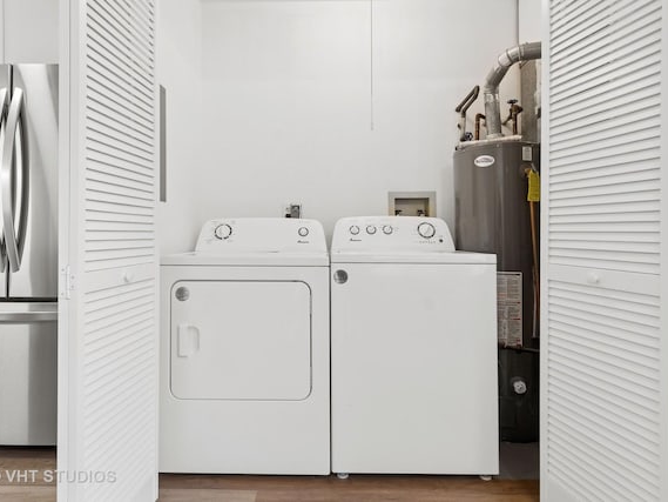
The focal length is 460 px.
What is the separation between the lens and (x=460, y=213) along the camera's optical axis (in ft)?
7.69

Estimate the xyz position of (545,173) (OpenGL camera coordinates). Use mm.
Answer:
(747, 274, -1634)

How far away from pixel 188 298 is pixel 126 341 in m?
0.42

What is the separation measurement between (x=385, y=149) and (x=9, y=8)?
192 centimetres

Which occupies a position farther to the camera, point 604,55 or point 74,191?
point 604,55

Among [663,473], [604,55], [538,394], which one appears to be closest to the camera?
[663,473]

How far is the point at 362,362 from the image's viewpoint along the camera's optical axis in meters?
1.83

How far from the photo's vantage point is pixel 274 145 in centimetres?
261

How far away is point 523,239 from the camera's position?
2.18m

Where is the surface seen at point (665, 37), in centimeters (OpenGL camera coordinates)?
(80, 52, -112)

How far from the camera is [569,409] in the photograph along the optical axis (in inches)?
59.3

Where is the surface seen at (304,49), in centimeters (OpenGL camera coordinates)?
(-17, 115, -261)

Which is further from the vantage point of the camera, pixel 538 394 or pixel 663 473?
pixel 538 394

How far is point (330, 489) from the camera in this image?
1.80m

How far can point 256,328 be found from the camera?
6.03ft

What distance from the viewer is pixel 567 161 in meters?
1.52

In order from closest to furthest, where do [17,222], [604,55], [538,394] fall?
[604,55] < [17,222] < [538,394]

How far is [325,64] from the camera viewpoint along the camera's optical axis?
2.61 meters

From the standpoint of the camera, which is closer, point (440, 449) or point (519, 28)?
point (440, 449)

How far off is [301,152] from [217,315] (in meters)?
1.17

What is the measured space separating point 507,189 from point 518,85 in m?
0.81

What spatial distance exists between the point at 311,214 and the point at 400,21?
1.21 metres

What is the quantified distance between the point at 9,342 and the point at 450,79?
99.4 inches
